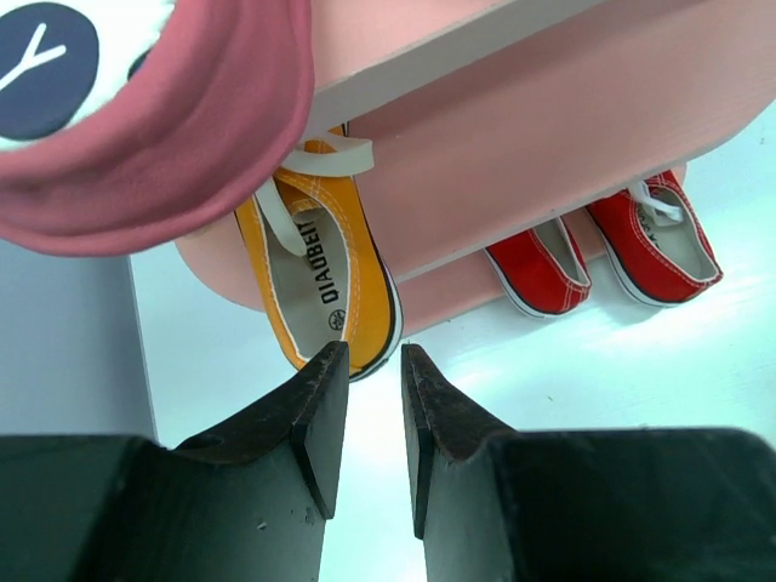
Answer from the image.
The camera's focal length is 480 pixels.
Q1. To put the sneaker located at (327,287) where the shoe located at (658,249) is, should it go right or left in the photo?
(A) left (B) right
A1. B

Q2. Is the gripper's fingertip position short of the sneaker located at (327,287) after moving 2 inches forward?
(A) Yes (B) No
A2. A

